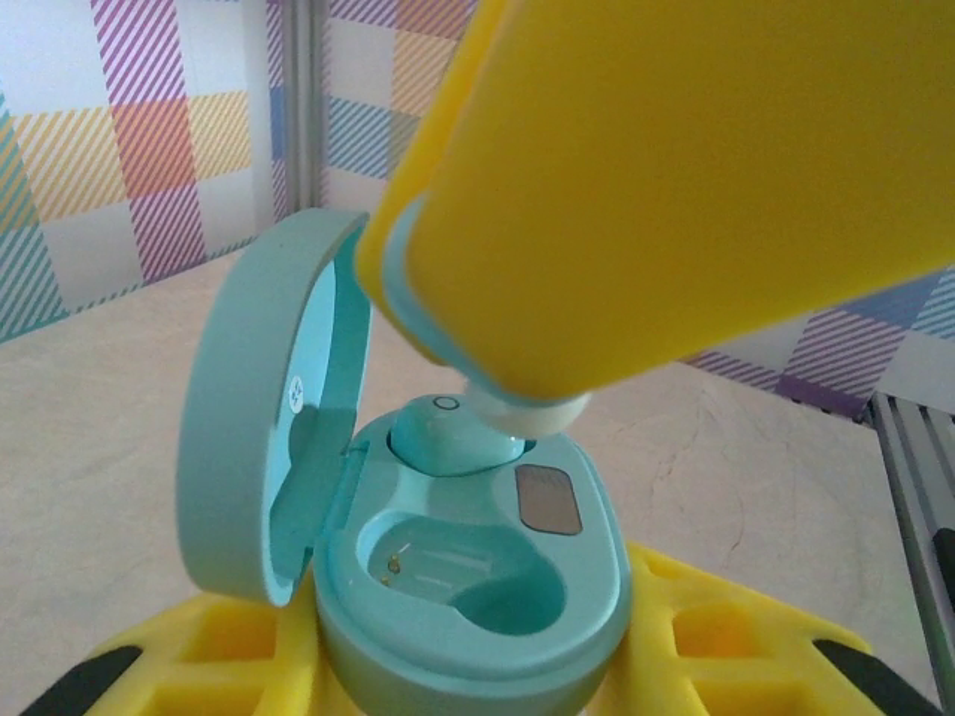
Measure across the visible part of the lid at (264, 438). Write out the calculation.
Physical size ≈ 4.6 cm
Endpoints: (231, 593), (313, 210)
Apparent size = sqrt((313 - 231)^2 + (593 - 210)^2) = 392 px
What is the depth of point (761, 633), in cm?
6.2
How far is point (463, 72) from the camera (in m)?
0.055
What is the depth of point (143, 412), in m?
0.436
